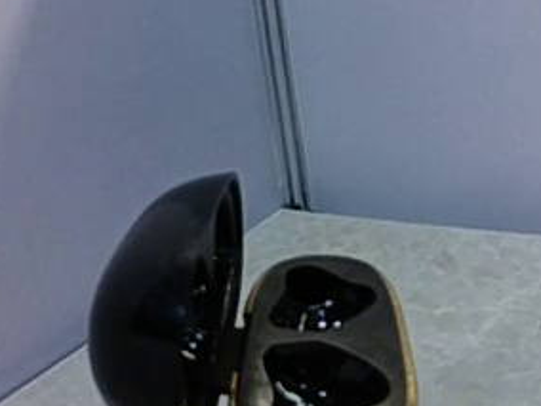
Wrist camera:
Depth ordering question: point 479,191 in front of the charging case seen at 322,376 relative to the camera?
No.
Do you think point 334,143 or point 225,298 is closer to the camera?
point 225,298
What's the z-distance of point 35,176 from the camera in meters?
0.665
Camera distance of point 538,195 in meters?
0.829
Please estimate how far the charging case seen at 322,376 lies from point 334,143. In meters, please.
0.922
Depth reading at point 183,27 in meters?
0.826
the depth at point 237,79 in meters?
0.927
